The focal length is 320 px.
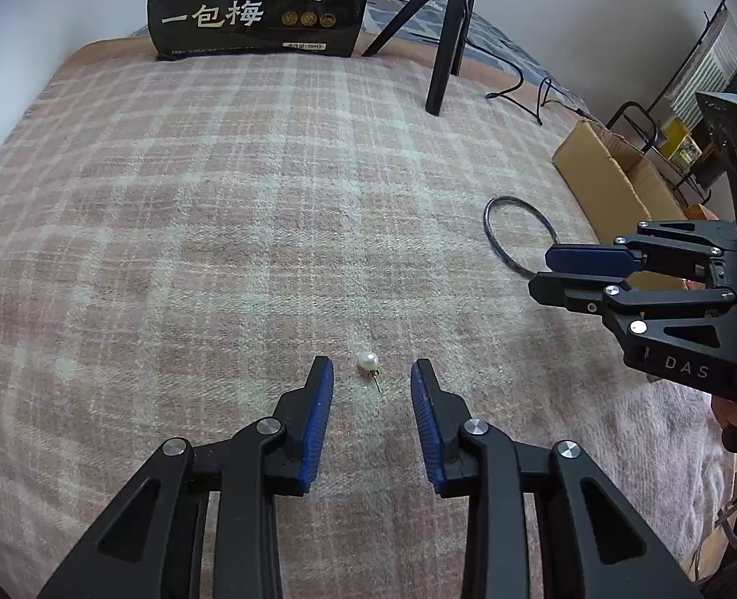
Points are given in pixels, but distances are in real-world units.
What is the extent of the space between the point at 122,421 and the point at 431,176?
0.750 feet

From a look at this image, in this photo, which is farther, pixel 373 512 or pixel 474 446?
pixel 373 512

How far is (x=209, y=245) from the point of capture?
0.465 feet

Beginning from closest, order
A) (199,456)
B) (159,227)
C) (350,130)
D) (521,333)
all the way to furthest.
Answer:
(199,456) < (159,227) < (521,333) < (350,130)

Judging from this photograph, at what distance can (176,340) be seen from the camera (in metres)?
0.118

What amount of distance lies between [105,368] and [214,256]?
0.255 ft

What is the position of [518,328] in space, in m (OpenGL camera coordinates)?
(0.085, -0.017, -0.165)

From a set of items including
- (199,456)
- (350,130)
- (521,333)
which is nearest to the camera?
(199,456)

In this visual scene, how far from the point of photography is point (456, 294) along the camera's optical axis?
0.165m

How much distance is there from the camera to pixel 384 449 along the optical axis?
123 millimetres

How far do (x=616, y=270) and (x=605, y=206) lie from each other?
129mm

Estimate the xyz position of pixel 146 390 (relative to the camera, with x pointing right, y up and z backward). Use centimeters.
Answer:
(-9.4, -4.0, -10.5)

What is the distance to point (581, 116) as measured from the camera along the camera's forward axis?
0.411m

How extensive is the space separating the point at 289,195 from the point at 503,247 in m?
0.138

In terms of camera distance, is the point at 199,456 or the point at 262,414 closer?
the point at 199,456

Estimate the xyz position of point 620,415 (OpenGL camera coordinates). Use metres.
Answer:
(0.176, -0.083, -0.157)

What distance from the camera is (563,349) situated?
0.167 meters

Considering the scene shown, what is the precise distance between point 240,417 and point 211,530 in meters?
0.053

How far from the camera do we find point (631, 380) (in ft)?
0.568

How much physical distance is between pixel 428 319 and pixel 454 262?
42 mm

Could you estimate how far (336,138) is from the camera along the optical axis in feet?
0.651

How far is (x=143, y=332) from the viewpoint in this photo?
0.377 feet
